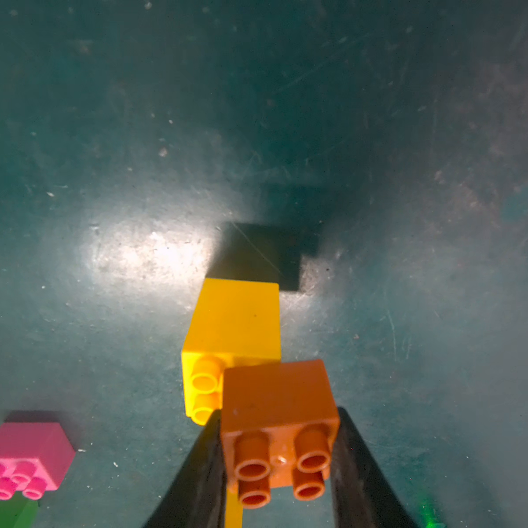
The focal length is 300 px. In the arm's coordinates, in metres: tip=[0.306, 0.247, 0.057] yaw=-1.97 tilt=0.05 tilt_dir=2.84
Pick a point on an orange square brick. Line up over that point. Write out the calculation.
Orange square brick: at (280, 420)
Going straight down, the gripper lands at: (270, 429)
Gap right in the image ≈ 0.003 m
Gap up in the image ≈ 0.024 m
Image right, in the arm's axes = (cos(yaw), sin(yaw)) = (cos(-1.97), sin(-1.97)) = (-0.389, -0.921)
Image up, in the arm's axes = (-sin(yaw), cos(yaw)) = (0.921, -0.389)
Move = gap right × image right + gap up × image up = 0.003 × (-0.389, -0.921) + 0.024 × (0.921, -0.389) = (0.021, -0.012) m
Target = tip + move = (0.306, 0.247) + (0.021, -0.012) = (0.327, 0.235) m
Distance to move = √(0.021² + (-0.012)²) = 0.024 m
Already lined up (within 0.02 m)? 0.024 ≥ 0.02, so no
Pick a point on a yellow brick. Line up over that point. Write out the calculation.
Yellow brick: at (233, 332)
Going straight down, the gripper lands at: (270, 429)
Gap right in the image ≈ -0.012 m
Gap up in the image ≈ 0.021 m
Image right, in the arm's axes = (cos(yaw), sin(yaw)) = (cos(-1.97), sin(-1.97)) = (-0.389, -0.921)
Image up, in the arm's axes = (-sin(yaw), cos(yaw)) = (0.921, -0.389)
Move = gap right × image right + gap up × image up = -0.012 × (-0.389, -0.921) + 0.021 × (0.921, -0.389) = (0.024, 0.003) m
Target = tip + move = (0.306, 0.247) + (0.024, 0.003) = (0.330, 0.250) m
Distance to move = √(0.024² + 0.003²) = 0.024 m
Already lined up (within 0.02 m)? 0.024 ≥ 0.02, so no
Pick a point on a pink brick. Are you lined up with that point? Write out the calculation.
Pink brick: at (25, 459)
Going straight down, the gripper lands at: (270, 429)
Gap right in the image ≈ -0.128 m
Gap up in the image ≈ -0.070 m
Image right, in the arm's axes = (cos(yaw), sin(yaw)) = (cos(-1.97), sin(-1.97)) = (-0.389, -0.921)
Image up, in the arm's axes = (-sin(yaw), cos(yaw)) = (0.921, -0.389)
Move = gap right × image right + gap up × image up = -0.128 × (-0.389, -0.921) + (-0.070) × (0.921, -0.389) = (-0.015, 0.145) m
Target = tip + move = (0.306, 0.247) + (-0.015, 0.145) = (0.291, 0.392) m
Distance to move = √((-0.015)² + 0.145²) = 0.146 m
Lined up (within 0.02 m)? 0.146 ≥ 0.02, so no
